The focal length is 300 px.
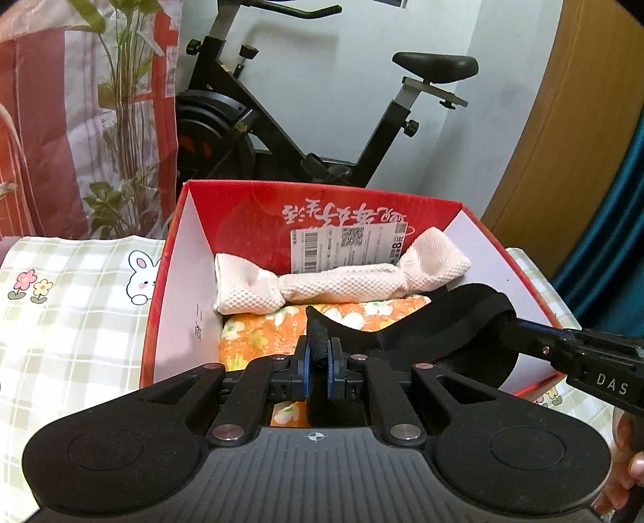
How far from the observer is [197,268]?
234 millimetres

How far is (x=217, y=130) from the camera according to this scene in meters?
0.814

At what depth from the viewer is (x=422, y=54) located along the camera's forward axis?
63.2cm

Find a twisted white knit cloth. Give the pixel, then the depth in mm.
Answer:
[342, 282], 280 mm

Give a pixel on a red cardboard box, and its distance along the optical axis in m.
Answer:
(173, 282), 0.175 m

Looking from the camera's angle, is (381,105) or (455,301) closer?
(455,301)

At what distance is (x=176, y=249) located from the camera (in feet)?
0.626

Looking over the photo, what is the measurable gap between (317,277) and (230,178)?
78.4cm

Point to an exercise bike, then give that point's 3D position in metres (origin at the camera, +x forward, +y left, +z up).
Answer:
(267, 126), at (0.834, 0.152, 0.445)

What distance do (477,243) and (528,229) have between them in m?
0.476

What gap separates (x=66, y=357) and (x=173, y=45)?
0.756 meters

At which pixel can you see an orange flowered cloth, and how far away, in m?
(258,338), 0.251 m

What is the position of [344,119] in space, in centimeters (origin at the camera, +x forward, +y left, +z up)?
(104.9, -10.3, 58.9)

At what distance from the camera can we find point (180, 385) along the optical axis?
3.25 inches

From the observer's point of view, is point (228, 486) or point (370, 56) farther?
point (370, 56)

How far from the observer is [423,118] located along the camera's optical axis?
1.017 m

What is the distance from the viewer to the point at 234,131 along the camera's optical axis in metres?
0.813

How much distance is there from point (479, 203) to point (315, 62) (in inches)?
29.83

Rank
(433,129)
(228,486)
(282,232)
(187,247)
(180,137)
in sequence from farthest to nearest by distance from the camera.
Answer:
(433,129), (180,137), (282,232), (187,247), (228,486)

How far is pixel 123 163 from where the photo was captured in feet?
1.833

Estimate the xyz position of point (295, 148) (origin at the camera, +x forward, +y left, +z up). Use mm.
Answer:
(875, 67, 384)
